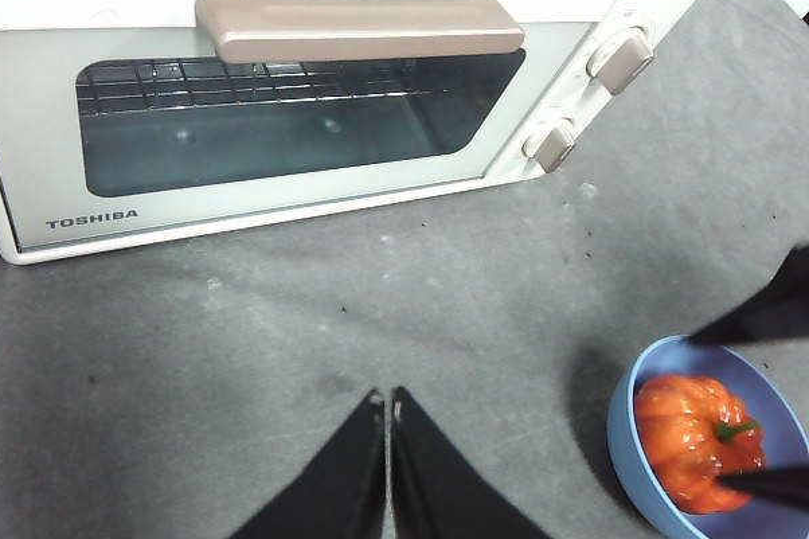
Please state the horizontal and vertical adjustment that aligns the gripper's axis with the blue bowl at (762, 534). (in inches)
8.6in to the right, 8.1in down
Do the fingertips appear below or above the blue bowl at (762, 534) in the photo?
above
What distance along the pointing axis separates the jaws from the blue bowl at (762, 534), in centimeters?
17.6cm
